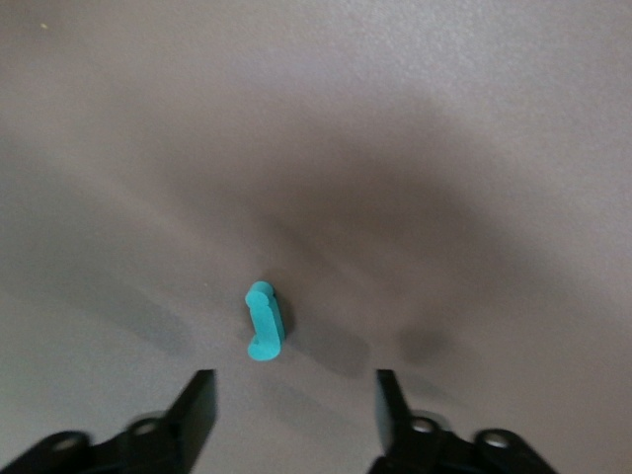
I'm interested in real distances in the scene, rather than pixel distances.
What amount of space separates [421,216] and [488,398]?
8.6cm

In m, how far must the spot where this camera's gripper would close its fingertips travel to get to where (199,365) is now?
0.045

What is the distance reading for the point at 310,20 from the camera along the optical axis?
116mm

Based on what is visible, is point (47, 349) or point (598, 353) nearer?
point (598, 353)

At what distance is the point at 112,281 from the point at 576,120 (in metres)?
0.181

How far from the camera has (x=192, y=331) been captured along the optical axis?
166 mm

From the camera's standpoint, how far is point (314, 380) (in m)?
0.167

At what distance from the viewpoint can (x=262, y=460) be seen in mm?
191

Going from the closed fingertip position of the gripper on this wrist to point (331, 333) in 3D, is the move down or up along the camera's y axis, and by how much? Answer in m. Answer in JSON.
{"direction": "up", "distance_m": 0.025}

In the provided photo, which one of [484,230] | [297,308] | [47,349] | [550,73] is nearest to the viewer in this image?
[550,73]

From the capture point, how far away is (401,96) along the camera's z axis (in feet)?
0.395

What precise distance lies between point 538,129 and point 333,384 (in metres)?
0.126

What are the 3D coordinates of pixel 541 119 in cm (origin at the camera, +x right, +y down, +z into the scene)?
(6.9, -3.8, 11.8)

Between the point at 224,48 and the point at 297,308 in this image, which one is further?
the point at 297,308

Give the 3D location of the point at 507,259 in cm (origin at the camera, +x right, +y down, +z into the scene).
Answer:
(6.7, 0.6, 13.6)

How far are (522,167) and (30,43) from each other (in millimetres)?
169

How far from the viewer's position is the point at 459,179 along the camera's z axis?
0.418ft

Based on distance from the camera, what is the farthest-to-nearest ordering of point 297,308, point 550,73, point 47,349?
point 47,349 → point 297,308 → point 550,73

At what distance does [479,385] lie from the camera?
0.158 m

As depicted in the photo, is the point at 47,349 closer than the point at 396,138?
No

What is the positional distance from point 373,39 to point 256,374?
0.459 ft

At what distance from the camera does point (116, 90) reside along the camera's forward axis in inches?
5.15

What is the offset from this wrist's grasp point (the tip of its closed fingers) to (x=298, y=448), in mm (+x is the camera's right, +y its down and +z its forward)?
(0, 38, 20)

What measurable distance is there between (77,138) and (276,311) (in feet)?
0.321

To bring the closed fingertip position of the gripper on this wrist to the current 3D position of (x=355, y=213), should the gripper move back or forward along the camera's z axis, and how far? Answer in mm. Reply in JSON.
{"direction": "back", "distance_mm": 28}

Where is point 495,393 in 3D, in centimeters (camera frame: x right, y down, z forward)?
(7.3, 6.3, 15.8)

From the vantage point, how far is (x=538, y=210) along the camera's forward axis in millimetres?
128
